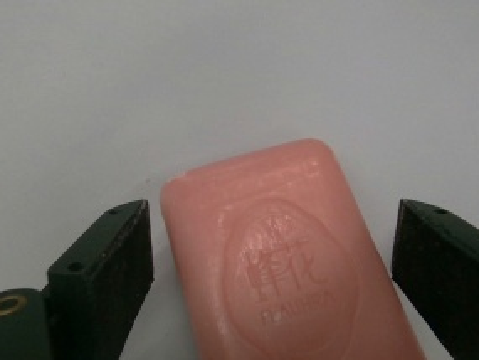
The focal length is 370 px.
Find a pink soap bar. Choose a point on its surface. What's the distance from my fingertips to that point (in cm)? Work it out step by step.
Where the fingertips would meet: at (266, 226), depth ≈ 11.4 cm
Pink soap bar: at (305, 338), depth ≈ 8.5 cm
Ahead = object depth − fingertip depth = 8.5 − 11.4 = -2.9 cm
Right of the fingertips ≈ 0.7 cm
Down from the fingertips ≈ 2.5 cm
Straight-line distance = √(ahead² + right² + down²) = √((-2.9)² + 0.7² + 2.5²) = 3.9 cm
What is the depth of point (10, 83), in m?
0.146
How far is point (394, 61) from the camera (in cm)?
14.8
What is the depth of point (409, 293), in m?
0.091
